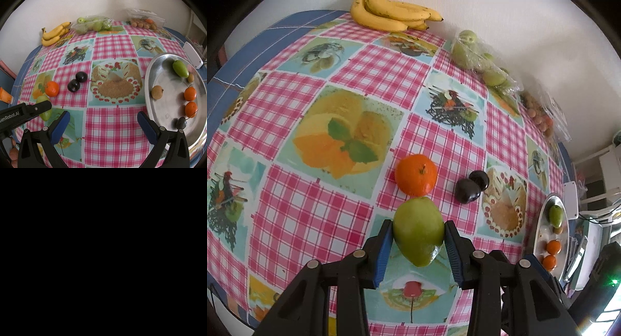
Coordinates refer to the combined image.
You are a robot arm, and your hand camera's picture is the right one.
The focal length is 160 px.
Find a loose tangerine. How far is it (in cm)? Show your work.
Position in the image: (416, 174)
Opposite edges: (394, 176), (437, 174)
Apparent span = √((437 - 394)² + (176 - 174)²) = 43 px
True span ≈ 3.9 cm
Distance from the camera = focal length × true span / apparent span = 160 × 3.9 / 43 = 14.5 cm
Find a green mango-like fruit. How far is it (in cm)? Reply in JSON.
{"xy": [418, 230], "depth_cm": 10.1}
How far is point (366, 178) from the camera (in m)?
0.15
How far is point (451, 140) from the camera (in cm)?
19.7
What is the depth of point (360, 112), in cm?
16.1
